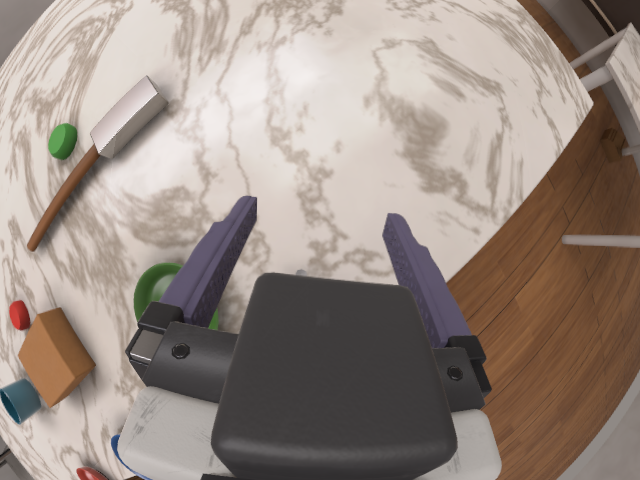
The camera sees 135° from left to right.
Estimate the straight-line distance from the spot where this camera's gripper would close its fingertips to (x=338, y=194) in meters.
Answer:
0.105

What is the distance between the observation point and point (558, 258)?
4.072 ft

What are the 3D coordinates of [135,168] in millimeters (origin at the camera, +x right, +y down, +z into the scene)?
(-214, -83, 257)

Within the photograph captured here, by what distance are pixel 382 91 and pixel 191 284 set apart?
280mm

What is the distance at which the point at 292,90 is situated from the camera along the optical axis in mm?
263

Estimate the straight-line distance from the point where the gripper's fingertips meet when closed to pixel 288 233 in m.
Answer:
0.103

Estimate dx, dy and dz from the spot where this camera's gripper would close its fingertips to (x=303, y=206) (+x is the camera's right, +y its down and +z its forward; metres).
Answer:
(-0.017, -0.018, 0.098)

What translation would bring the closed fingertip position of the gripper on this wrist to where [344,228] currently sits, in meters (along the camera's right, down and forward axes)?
(0.023, 0.003, 0.100)

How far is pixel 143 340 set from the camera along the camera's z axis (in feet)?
0.204

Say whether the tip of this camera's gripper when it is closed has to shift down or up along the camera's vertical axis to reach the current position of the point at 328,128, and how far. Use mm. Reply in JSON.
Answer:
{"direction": "up", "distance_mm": 101}

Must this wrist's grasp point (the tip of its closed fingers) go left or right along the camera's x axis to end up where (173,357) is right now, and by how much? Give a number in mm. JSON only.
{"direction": "left", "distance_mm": 35}

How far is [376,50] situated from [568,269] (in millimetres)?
1900

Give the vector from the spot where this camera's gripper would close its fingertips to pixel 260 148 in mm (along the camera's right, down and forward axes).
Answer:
(-62, -79, 95)

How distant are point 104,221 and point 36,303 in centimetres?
22.4

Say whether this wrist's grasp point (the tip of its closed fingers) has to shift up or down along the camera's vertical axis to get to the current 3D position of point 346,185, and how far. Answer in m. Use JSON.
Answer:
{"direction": "up", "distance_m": 0.040}

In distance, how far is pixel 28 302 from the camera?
249 millimetres

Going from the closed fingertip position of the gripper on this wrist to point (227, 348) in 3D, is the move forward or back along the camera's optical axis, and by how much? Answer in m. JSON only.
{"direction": "back", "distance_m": 0.110}

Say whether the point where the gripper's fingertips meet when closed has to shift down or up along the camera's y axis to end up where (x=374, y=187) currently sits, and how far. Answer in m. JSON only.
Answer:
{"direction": "up", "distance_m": 0.038}

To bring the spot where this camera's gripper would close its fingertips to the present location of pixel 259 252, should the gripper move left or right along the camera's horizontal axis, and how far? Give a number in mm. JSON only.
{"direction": "left", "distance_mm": 61}

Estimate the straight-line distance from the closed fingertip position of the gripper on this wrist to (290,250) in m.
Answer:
0.105
